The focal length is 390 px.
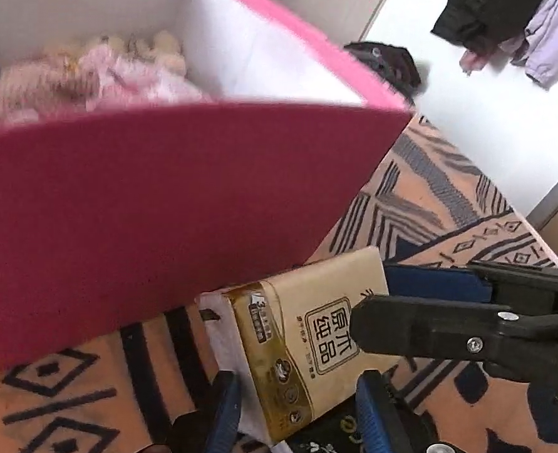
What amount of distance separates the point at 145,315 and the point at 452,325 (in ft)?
0.390

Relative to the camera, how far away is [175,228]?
120mm

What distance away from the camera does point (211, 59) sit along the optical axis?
248 mm

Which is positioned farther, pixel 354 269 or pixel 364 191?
pixel 364 191

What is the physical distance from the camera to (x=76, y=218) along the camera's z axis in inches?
3.54

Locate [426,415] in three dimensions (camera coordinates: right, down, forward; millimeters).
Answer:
(76, 96, 171)

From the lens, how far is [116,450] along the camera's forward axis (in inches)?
4.43

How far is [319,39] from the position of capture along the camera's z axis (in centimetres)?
17.6

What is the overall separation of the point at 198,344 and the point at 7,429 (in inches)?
3.52

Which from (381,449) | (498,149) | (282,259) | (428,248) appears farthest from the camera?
(498,149)

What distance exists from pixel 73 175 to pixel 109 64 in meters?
0.165

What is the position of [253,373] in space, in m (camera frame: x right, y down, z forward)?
(-0.008, 0.045, 0.112)

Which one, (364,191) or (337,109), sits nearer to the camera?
(337,109)

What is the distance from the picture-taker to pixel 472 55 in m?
1.297

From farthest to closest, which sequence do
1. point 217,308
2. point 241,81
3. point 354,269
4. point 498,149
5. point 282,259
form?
point 498,149, point 241,81, point 282,259, point 354,269, point 217,308

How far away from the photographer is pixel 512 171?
1298 millimetres

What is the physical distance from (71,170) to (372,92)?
0.413 feet

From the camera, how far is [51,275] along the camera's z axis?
0.324ft

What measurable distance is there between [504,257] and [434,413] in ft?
0.675

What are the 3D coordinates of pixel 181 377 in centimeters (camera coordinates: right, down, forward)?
(-4.0, 6.0, 14.3)

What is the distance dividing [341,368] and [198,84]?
21.9 cm

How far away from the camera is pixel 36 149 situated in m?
0.068

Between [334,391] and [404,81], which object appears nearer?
[334,391]
